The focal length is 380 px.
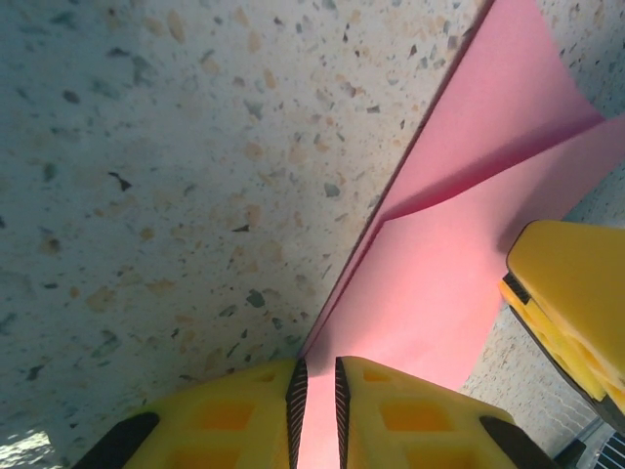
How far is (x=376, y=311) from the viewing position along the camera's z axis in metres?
0.101

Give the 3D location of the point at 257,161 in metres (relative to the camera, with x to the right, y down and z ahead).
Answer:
(-0.009, -0.012, 0.065)

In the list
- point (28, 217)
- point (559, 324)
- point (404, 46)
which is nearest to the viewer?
point (28, 217)

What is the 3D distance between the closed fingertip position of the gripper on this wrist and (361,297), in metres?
0.022

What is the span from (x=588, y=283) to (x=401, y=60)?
6.7 cm

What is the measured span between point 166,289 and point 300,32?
0.048m

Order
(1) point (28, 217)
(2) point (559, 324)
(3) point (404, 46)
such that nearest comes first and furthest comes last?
1. (1) point (28, 217)
2. (3) point (404, 46)
3. (2) point (559, 324)

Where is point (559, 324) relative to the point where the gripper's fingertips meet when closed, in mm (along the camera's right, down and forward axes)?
(62, -11, 4)

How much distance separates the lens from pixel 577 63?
0.111m

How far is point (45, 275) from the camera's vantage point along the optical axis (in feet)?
0.173

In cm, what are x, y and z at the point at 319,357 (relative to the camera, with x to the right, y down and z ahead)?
(0.2, 3.1, 9.6)

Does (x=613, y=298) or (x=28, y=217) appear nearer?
(x=28, y=217)

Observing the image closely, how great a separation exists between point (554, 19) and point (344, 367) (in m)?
0.101

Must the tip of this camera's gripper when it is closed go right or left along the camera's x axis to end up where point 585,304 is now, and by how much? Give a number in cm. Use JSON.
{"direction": "right", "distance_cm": 6.2}

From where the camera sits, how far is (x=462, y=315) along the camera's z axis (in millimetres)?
130

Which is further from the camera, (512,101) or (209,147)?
(512,101)

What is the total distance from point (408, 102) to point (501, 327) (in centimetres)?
12.0

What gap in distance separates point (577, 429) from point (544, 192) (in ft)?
1.327

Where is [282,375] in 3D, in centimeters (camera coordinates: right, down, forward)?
(-0.6, 2.9, 7.8)

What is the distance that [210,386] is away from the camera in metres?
0.074

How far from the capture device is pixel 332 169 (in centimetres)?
7.5

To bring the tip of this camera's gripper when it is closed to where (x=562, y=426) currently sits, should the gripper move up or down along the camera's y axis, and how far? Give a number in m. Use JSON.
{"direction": "down", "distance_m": 0.140}

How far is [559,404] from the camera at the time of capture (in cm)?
29.2

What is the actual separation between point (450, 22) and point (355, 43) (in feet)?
0.082

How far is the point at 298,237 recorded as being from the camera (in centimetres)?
7.6

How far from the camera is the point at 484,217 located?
112 mm
